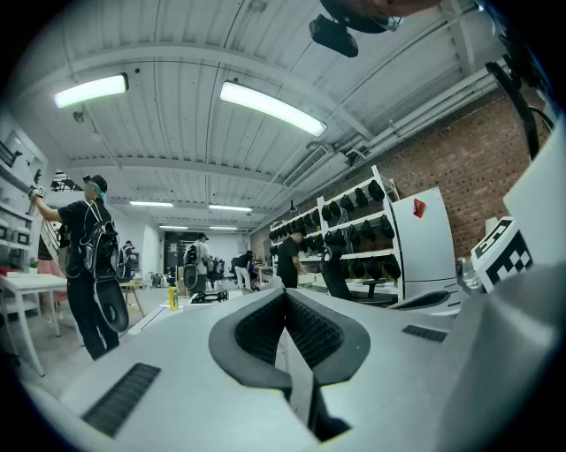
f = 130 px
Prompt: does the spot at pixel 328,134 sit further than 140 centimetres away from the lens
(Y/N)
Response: Y

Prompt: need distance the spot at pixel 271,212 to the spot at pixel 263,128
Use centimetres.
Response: 350.2 centimetres

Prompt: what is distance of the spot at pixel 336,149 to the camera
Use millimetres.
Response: 2102 millimetres

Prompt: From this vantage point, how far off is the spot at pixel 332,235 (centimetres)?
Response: 193.1 centimetres

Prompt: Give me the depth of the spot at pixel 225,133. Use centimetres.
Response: 177.0 centimetres

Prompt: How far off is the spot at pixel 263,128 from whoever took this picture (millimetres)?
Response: 1785 millimetres

